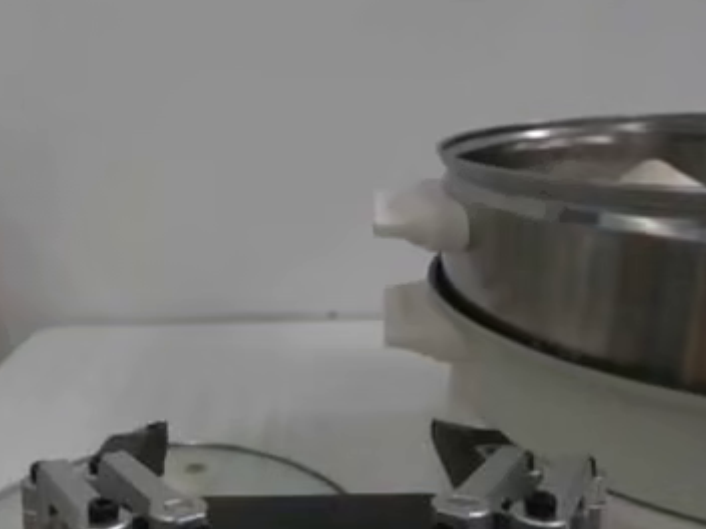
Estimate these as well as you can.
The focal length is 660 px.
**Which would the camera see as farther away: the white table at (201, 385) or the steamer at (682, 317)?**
The white table.

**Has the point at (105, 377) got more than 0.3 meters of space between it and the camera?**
Yes.

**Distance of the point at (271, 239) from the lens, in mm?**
About 691 millimeters.

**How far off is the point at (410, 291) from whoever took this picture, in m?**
About 0.392 meters.

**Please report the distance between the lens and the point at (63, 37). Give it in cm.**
About 61.7 centimeters.

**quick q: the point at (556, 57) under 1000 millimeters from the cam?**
Yes.

